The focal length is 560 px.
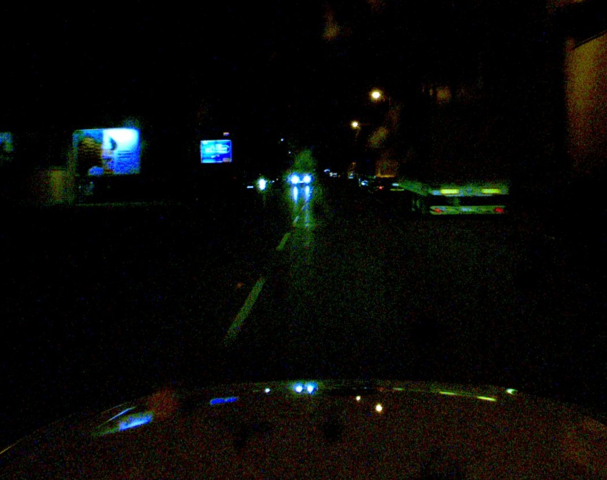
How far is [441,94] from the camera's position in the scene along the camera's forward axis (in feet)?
143

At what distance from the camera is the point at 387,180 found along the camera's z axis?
35.5 m

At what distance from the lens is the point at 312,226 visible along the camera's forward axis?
50.7ft

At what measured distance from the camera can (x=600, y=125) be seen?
18.8m

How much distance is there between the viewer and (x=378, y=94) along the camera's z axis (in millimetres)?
58634

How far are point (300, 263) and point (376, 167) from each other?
77.7 ft

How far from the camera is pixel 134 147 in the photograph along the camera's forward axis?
31563mm

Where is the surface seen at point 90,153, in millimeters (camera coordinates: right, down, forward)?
(-12050, -4814, 31675)

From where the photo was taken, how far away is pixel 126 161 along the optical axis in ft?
104

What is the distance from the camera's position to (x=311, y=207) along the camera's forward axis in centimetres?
2446

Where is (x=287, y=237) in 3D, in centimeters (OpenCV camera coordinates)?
(-37, -7, 1306)

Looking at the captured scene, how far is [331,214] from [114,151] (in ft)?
55.4

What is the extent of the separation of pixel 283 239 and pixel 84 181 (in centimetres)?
2619

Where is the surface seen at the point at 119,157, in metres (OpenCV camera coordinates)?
(-10.38, -4.62, 31.61)

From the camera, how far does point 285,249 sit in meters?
11.0
